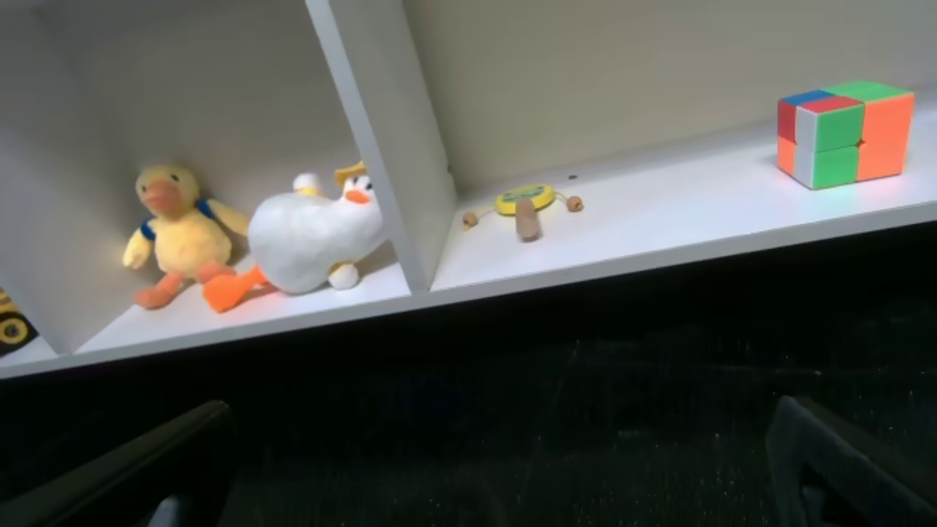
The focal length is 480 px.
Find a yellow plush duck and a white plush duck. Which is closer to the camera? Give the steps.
Yellow plush duck: at (186, 236), depth ≈ 44.1 cm
White plush duck: at (314, 233), depth ≈ 34.4 cm
Depths: 34.4 < 44.1
Closer: white plush duck
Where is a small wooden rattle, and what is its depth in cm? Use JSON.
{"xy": [519, 204], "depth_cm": 38.6}
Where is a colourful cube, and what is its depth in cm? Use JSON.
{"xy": [844, 122], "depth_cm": 28.1}
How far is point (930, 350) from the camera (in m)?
0.28
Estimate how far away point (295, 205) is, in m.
0.35
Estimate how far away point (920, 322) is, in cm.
30.6
